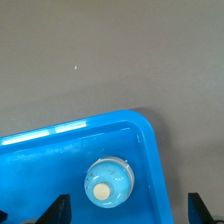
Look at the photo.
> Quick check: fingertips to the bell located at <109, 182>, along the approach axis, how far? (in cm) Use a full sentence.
The remaining forward travel before the fingers are even with the bell located at <109, 182> is 7.2 cm.
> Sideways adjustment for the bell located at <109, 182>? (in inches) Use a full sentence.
Centering the tool tip on the bell located at <109, 182> calls for a sideways translation of 1.1 in left.
